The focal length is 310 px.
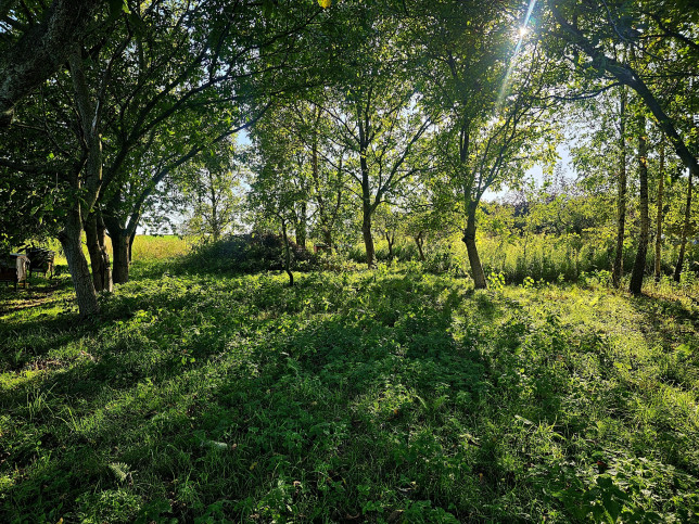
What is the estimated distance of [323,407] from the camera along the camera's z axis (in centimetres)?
346

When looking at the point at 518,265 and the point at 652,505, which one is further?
the point at 518,265

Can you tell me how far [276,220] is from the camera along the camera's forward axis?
966 cm

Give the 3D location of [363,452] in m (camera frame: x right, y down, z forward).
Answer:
(0.13, 1.81, 2.90)

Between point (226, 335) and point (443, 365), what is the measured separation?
11.8ft

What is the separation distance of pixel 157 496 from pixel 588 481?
3.37m

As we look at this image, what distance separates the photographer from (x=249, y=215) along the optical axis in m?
10.9

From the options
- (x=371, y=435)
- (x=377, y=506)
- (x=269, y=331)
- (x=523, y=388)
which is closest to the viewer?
(x=377, y=506)

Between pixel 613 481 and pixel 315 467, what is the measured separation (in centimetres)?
226

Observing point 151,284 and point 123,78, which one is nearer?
point 123,78

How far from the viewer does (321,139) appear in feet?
46.8

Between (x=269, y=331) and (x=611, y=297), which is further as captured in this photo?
(x=611, y=297)

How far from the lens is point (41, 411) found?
3.57m

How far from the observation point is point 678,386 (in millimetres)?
3920

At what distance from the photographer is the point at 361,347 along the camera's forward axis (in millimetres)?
4902

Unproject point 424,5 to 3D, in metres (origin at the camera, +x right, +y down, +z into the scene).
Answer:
(1.51, -5.12, 6.11)

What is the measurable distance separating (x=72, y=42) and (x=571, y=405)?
5793 mm

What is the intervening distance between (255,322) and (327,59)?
19.0ft

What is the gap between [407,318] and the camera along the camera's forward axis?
6.25 meters

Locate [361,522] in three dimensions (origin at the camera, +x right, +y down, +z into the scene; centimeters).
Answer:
(9, 192, 225)

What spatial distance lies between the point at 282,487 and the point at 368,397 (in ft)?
4.81

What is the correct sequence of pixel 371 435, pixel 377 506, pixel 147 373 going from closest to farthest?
pixel 377 506 < pixel 371 435 < pixel 147 373

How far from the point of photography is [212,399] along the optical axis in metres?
3.66
